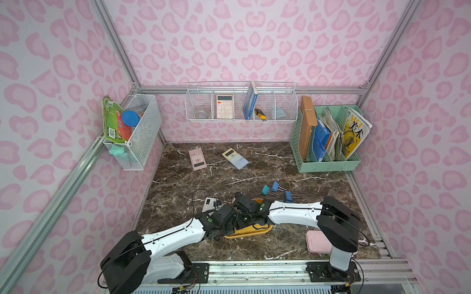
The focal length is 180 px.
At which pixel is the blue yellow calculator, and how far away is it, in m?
(238, 160), 1.110 m
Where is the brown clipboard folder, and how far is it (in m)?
(309, 120), 0.851 m
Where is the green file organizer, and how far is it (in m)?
(326, 138), 0.981 m
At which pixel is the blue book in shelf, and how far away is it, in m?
(250, 102), 0.896 m
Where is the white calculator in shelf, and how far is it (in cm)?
(224, 103), 95.5 cm
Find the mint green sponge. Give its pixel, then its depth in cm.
(115, 149), 64.5 cm
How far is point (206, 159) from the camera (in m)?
1.137
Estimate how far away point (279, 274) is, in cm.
75.9
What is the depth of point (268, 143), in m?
1.214
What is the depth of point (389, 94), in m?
0.857
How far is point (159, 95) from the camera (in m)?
1.015
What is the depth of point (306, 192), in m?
0.991
